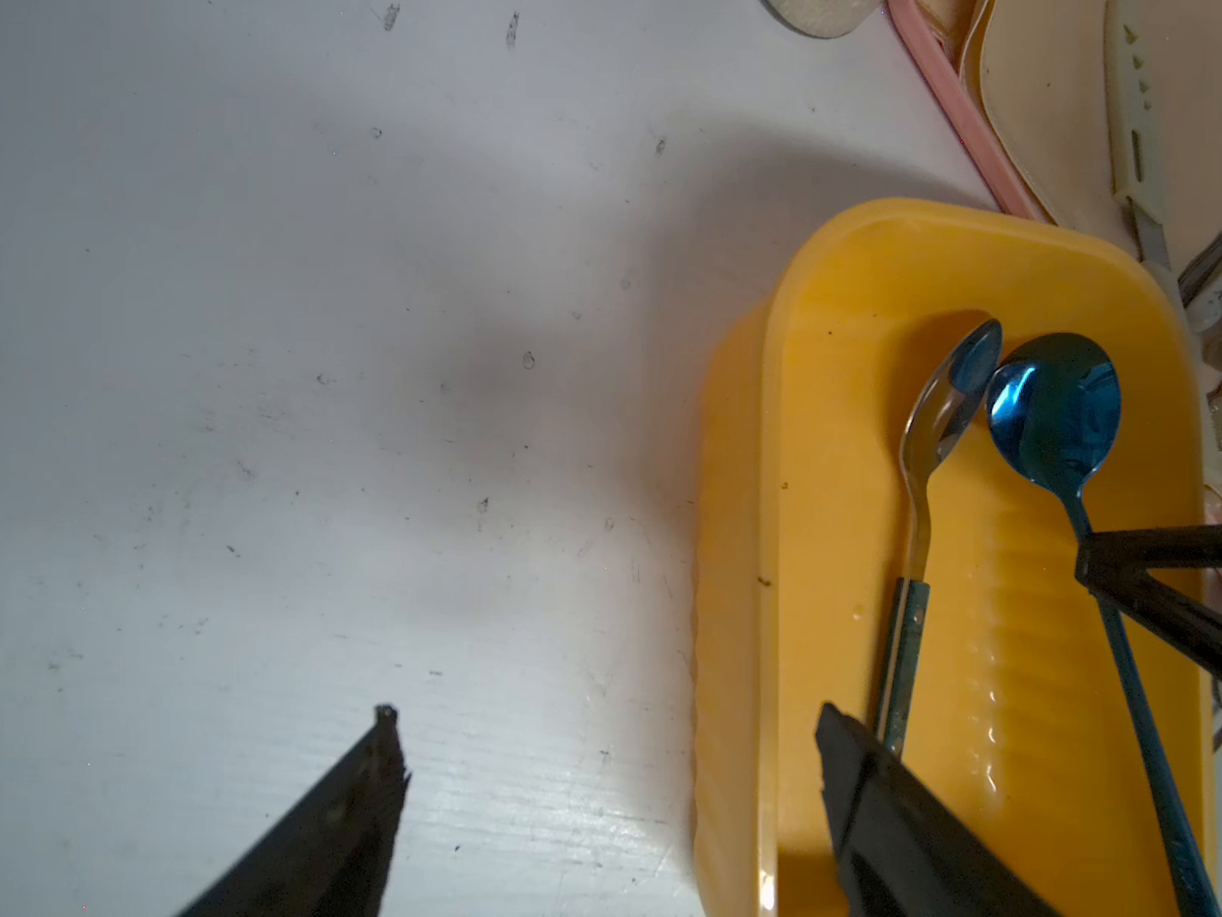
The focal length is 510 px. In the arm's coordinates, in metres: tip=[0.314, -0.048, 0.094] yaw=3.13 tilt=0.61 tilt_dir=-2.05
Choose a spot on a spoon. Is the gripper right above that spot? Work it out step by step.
Spoon: at (1055, 387)
Spot straight below the gripper: (536, 621)
Offset right in the picture ≈ 0.176 m
Offset up in the picture ≈ 0.075 m
Picture right, in the arm's axes = (cos(yaw), sin(yaw)) = (cos(3.13), sin(3.13)) = (-1.000, 0.012)
Picture up, in the arm's axes = (-sin(yaw), cos(yaw)) = (-0.012, -1.000)
Move = offset right * picture right + offset up * picture up = 0.176 * (-1.000, 0.012) + 0.075 * (-0.012, -1.000) = (-0.177, -0.073) m
New position = tip + move = (0.314, -0.048) + (-0.177, -0.073) = (0.137, -0.121) m
Length of the move = sqrt((-0.177)^2 + (-0.073)^2) = 0.191 m
Lined up (within 0.02 m)? 0.191 >= 0.02, so no
